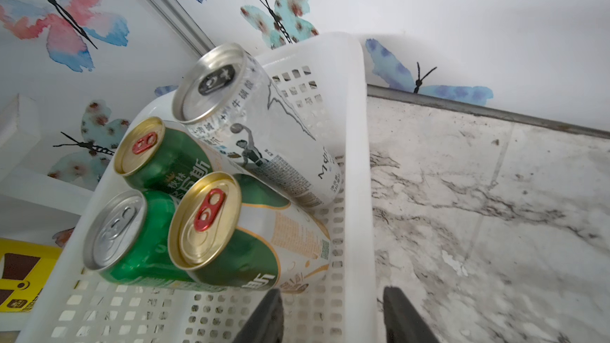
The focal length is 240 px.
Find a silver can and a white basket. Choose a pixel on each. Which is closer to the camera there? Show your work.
Silver can: at (231, 107), depth ≈ 12.4 cm
White basket: at (95, 321), depth ≈ 19.0 cm
Depths: 12.4 < 19.0
Answer: silver can
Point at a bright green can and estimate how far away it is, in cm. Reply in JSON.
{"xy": [126, 252], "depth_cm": 14.9}
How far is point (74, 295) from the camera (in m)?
0.181
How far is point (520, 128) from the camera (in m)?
0.207
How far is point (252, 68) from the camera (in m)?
0.129
